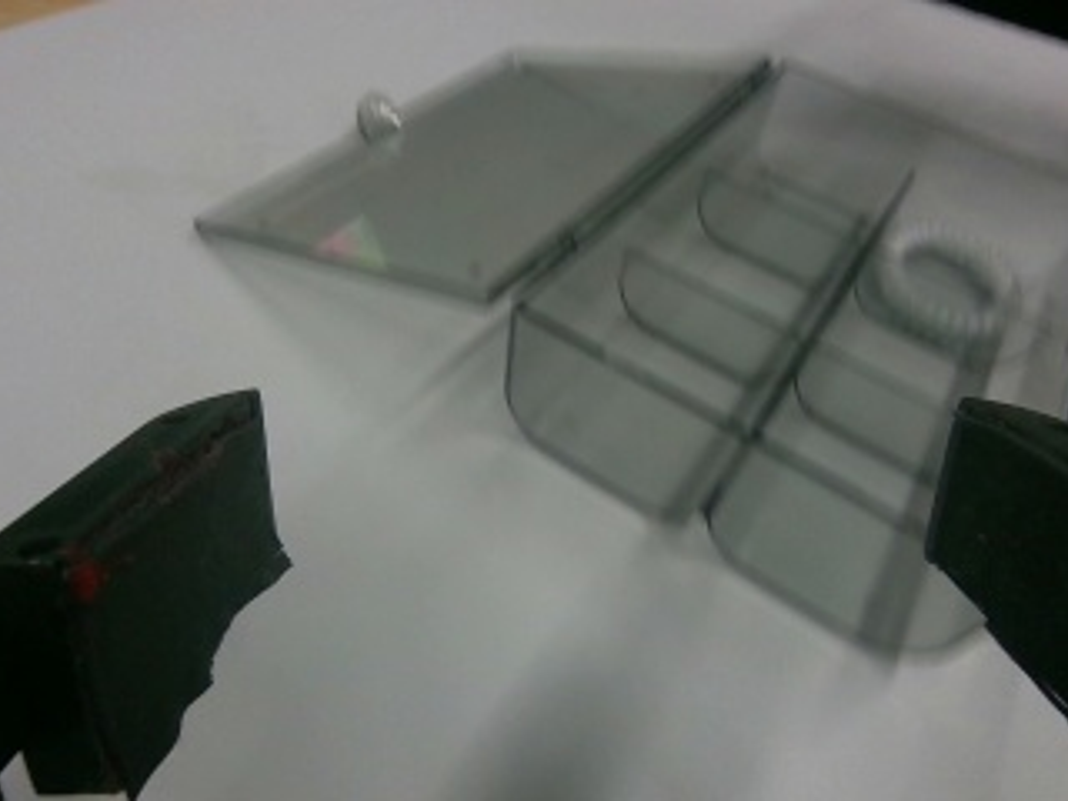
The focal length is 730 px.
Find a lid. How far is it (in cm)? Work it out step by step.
Pixel: (462, 195)
Opposite edges: (266, 246), (734, 109)
Size in pixels = sqrt((734 - 266)**2 + (246 - 109)**2) = 488 px
Actual size ~ 16.4 cm
Distance = focal length * actual size / size in pixels = 730 * 16.4 / 488 = 24.5 cm
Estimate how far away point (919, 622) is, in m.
0.175
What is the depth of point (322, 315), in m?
0.222
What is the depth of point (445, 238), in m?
0.254
